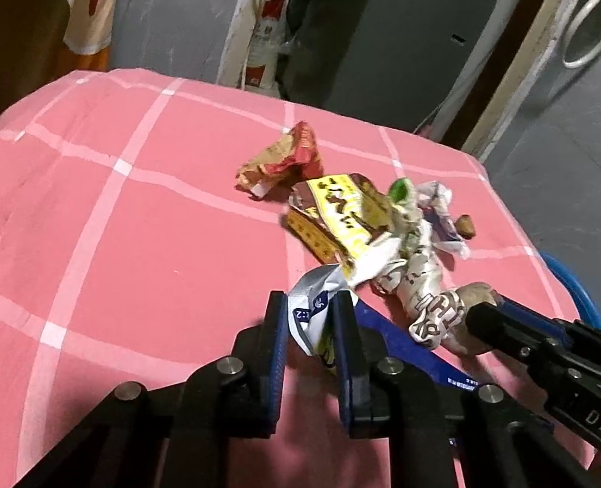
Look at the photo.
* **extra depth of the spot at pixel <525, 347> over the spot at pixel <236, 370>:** 42 mm
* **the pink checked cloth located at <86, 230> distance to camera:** 134 mm
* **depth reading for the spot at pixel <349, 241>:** 178 mm
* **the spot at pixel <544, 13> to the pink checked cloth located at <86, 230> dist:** 1027 mm
